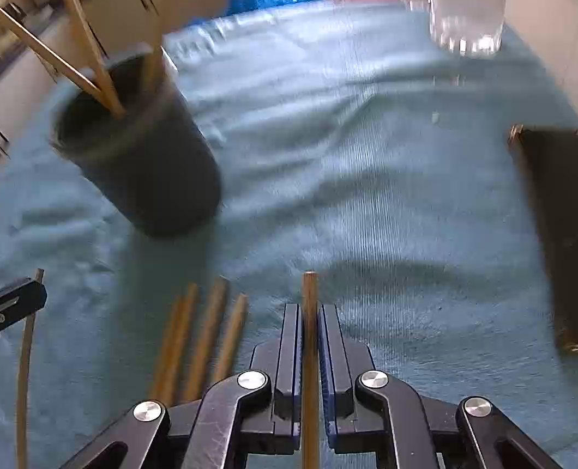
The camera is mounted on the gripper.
The depth of the spot at pixel [344, 61] is 283mm.
Between the spot at pixel [82, 230] and the spot at pixel [539, 73], the distance is 448mm.
The spot at pixel [539, 73] sits 230mm from the camera.
In the real scene, the spot at pixel [344, 61] and the spot at pixel [233, 236] are separated by 200mm, point to point.
The camera's distance to the spot at pixel [82, 230] comes out to 248mm.
